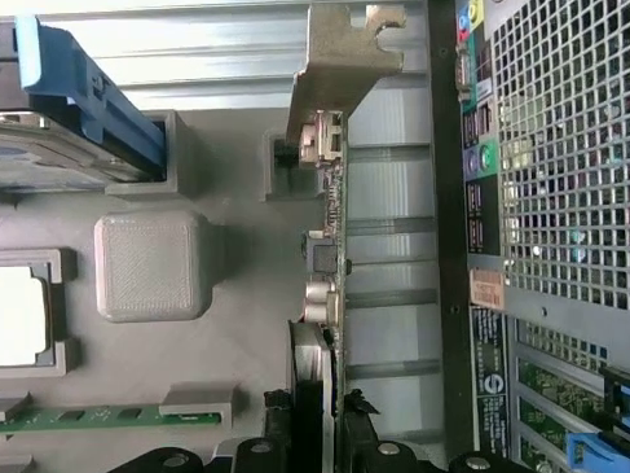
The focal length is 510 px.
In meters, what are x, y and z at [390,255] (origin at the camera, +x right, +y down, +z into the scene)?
(0.041, 0.011, 0.285)

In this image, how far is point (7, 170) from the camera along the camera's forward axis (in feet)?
0.622

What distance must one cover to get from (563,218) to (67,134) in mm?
166

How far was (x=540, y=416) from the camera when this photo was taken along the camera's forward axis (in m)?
0.244

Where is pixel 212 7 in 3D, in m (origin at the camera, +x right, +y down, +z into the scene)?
(-0.056, -0.125, 0.278)

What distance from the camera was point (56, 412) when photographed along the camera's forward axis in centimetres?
25.6

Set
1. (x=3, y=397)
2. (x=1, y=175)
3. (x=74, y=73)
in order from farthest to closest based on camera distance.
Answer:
(x=3, y=397) > (x=1, y=175) > (x=74, y=73)

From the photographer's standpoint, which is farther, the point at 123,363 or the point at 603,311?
the point at 123,363

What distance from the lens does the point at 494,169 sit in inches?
9.29

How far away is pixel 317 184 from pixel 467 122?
82 mm

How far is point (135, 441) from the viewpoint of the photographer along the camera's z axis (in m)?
0.265

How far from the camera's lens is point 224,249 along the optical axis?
27.3 cm

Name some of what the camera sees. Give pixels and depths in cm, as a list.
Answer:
- gpu [320, 323]: 15.2 cm

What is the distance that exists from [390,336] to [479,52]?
152mm

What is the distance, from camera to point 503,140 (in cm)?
22.9

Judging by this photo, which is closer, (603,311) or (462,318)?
(603,311)

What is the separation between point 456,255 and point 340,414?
0.155 m

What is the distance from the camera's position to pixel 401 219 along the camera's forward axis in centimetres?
28.5
